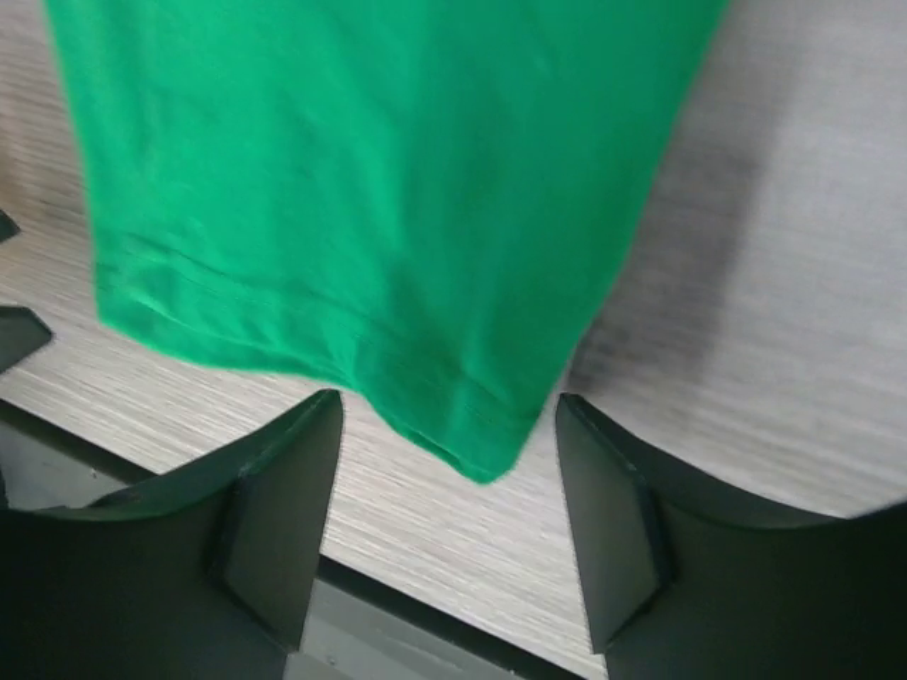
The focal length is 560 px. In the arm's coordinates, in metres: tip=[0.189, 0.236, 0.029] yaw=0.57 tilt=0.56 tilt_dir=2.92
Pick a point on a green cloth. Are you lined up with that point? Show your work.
Green cloth: pixel (379, 199)
Spot straight below the gripper: (446, 405)
Offset right in the image ≈ -0.021 m
Offset up in the image ≈ 0.052 m
Image right, in the arm's axes = (cos(yaw), sin(yaw)) = (cos(0.57), sin(0.57)) = (0.842, 0.540)
Image up, in the arm's axes = (-sin(yaw), cos(yaw)) = (-0.540, 0.842)
Move = offset right × image right + offset up × image up = -0.021 × (0.842, 0.540) + 0.052 × (-0.540, 0.842) = (-0.046, 0.032) m
New position = tip + move = (0.189, 0.236) + (-0.046, 0.032) = (0.143, 0.268) m
Length of the move = √((-0.046)² + 0.032²) = 0.056 m
Lined up (within 0.02 m)? 0.056 ≥ 0.02, so no
